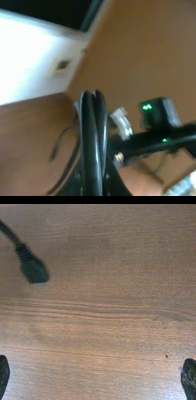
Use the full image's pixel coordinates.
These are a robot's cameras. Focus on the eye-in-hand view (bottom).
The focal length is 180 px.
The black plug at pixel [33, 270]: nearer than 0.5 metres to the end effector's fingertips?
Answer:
yes
